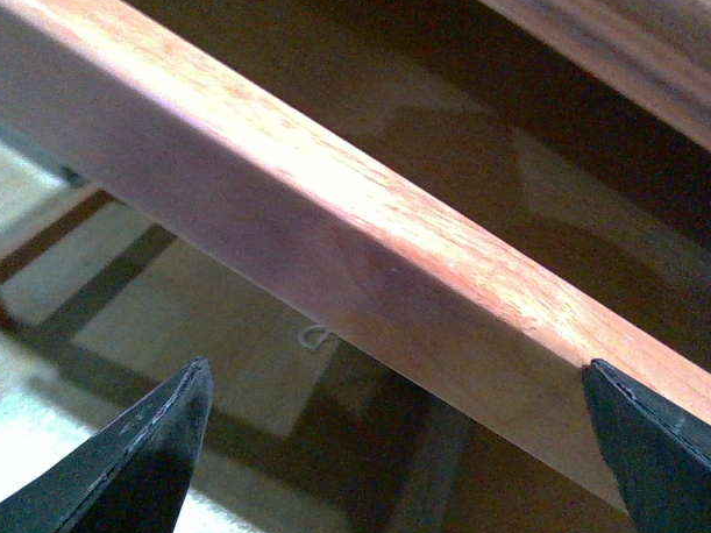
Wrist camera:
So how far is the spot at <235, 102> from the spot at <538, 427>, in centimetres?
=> Around 10.6 cm, point to point.
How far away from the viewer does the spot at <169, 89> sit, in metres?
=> The camera is 0.097 m from the spot at <169, 89>.
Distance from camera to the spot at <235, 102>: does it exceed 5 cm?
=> yes
